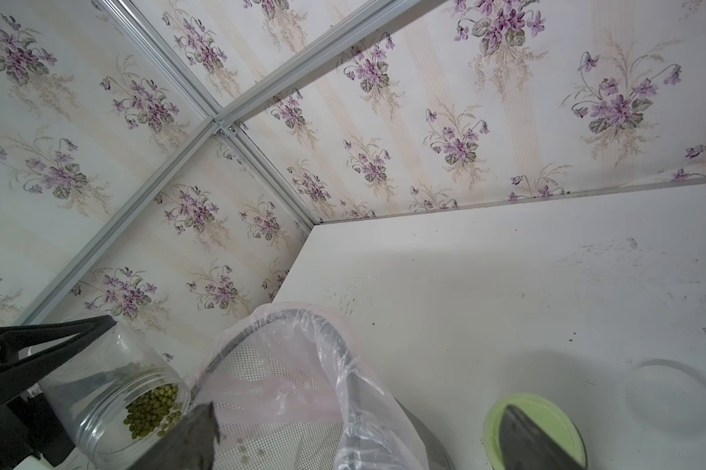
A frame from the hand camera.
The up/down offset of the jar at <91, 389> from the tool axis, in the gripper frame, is 9.9 centimetres down.
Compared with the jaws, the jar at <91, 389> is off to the left.
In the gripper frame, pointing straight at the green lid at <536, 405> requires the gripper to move down.
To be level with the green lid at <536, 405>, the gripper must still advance 13.6 centimetres.
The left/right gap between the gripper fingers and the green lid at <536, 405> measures 17.2 centimetres to the right.
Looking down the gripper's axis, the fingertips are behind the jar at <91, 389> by 9.3 centimetres.
